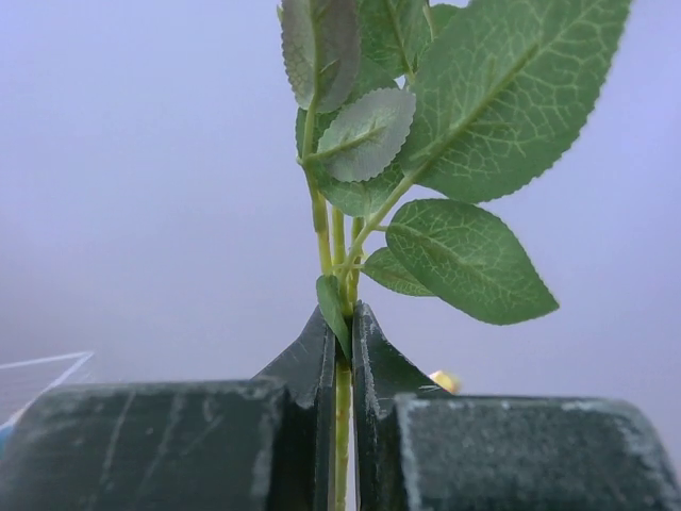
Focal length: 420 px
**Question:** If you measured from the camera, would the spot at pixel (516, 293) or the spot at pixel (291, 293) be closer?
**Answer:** The spot at pixel (516, 293).

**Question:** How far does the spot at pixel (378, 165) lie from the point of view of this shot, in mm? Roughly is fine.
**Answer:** ~104mm.

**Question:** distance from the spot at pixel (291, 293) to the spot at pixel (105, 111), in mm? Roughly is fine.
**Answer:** ~334mm.

